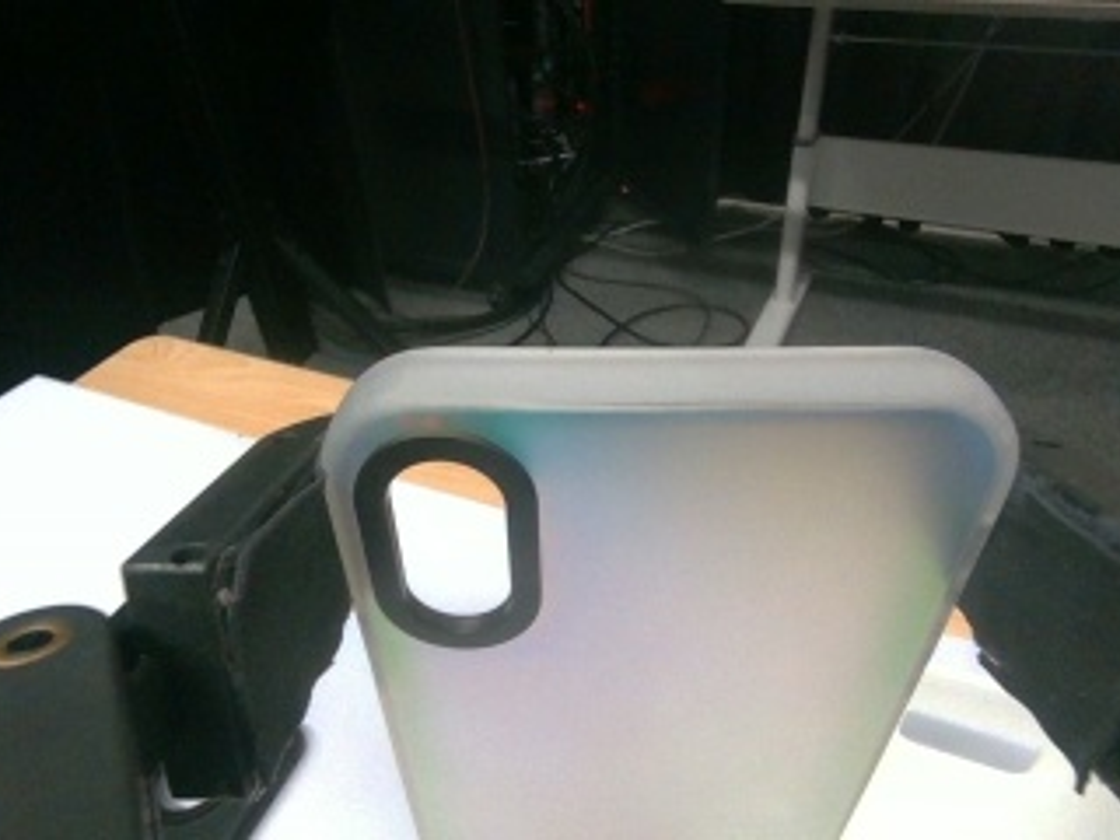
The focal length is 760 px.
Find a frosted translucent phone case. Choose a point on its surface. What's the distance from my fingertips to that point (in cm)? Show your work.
Where the fingertips would meet: pixel (632, 476), depth ≈ 11.2 cm
Frosted translucent phone case: pixel (757, 491), depth ≈ 7.3 cm
Forward = object depth − fingertip depth = 7.3 − 11.2 = -3.9 cm
Right of the fingertips ≈ 0.9 cm
Down from the fingertips ≈ -0.1 cm
Straight-line distance = √(forward² + right² + down²) = √((-3.9)² + 0.9² + (-0.1)²) = 4.0 cm
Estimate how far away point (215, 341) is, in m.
1.460
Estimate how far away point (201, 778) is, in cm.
7.2
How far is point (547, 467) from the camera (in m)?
0.071
